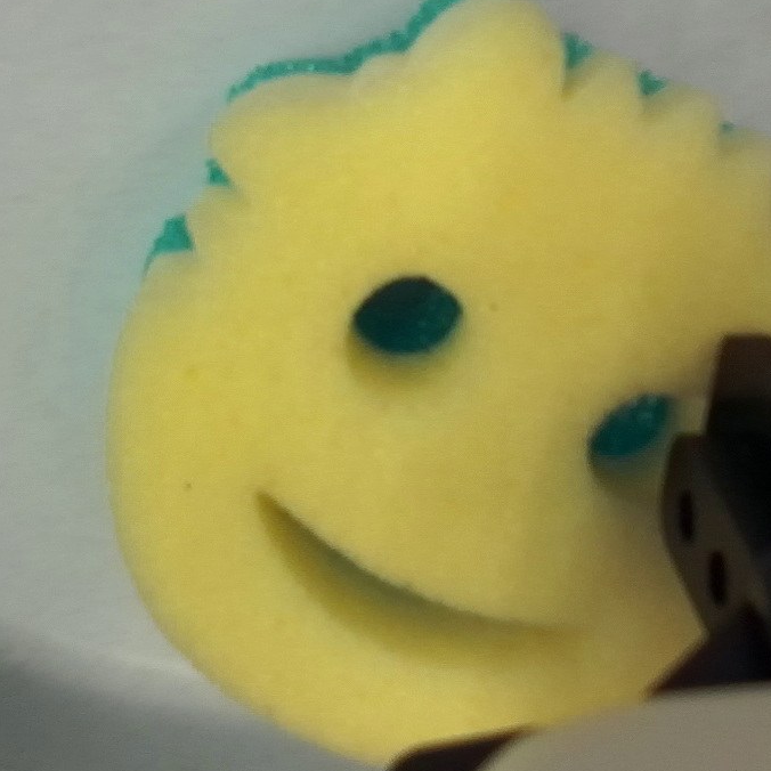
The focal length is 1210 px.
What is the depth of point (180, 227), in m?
0.155
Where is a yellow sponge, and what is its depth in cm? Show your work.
Position in the image: (399, 435)
Opposite edges: (288, 731), (614, 57)
Span in the image = √((614 − 288)² + (731 − 57)²) = 749 px
Actual span ≈ 9.8 cm
Distance from the camera = focal length × actual span ÷ span in the image = 1210 × 9.8 ÷ 749 = 15.8 cm
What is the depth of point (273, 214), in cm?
14.6
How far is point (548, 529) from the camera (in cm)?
16.1
